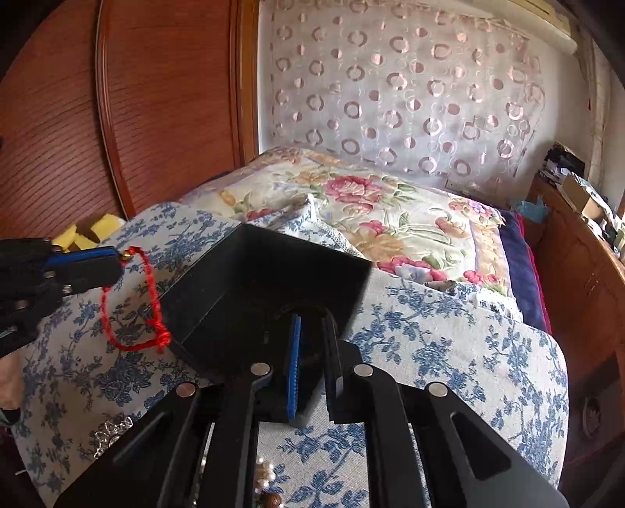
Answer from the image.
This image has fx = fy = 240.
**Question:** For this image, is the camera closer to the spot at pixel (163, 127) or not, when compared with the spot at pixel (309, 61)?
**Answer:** yes

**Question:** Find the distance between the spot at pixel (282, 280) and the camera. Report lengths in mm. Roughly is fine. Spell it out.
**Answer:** two hundred twenty-one millimetres

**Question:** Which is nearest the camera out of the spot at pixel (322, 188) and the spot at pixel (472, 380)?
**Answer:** the spot at pixel (472, 380)

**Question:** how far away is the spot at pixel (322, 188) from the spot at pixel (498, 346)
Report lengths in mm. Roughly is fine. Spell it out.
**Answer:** nine hundred sixty-three millimetres

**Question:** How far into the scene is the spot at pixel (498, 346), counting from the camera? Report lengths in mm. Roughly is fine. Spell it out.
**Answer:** one hundred eighty millimetres

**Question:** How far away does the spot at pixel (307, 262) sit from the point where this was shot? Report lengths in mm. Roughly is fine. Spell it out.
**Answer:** two hundred three millimetres

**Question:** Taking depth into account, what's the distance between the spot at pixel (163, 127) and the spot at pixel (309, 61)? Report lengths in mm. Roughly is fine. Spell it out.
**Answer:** one thousand four hundred forty-four millimetres

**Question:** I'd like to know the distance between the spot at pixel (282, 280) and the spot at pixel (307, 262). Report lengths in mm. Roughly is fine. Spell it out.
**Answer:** thirty-four millimetres

